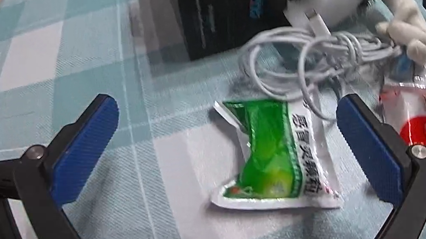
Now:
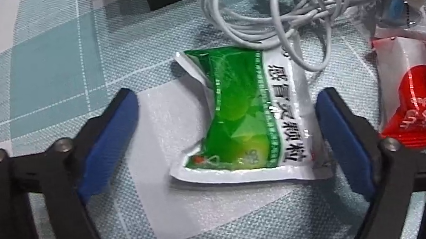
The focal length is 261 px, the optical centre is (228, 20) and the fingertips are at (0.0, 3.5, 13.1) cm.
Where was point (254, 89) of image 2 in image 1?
[281, 134]
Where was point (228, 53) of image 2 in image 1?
[260, 105]
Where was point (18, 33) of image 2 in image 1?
[60, 66]
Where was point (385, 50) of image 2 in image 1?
[390, 103]
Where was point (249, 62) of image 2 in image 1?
[277, 112]
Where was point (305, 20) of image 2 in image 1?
[324, 77]
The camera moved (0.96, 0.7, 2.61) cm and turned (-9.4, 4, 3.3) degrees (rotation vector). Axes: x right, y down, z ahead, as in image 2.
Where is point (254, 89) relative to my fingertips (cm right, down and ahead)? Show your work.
Same point in image 1: (281, 134)
Lens distortion: too large to triangulate
Depth: about 11.1 cm
Right of the camera = (x - centre x) * depth / focal length = (254 - 228) * 11.1 / 261 = 1.1 cm
Down from the camera = (y - centre y) * depth / focal length = (89 - 20) * 11.1 / 261 = 2.9 cm
From the fingertips = (right, down, depth) - fingertips = (1.1, 2.9, 11.1) - (0.0, 3.5, 13.1) = (1.1, -0.6, -2.0) cm
Between the fingers? yes
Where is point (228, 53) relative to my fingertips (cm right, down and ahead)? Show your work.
Same point in image 1: (260, 105)
Lens distortion: too large to triangulate
Depth: about 12.0 cm
Right of the camera = (x - centre x) * depth / focal length = (228 - 228) * 12.0 / 261 = 0.0 cm
Down from the camera = (y - centre y) * depth / focal length = (53 - 20) * 12.0 / 261 = 1.5 cm
From the fingertips = (right, down, depth) - fingertips = (0.0, 1.5, 12.0) - (0.0, 3.5, 13.1) = (0.0, -2.0, -1.1) cm
Between the fingers? no
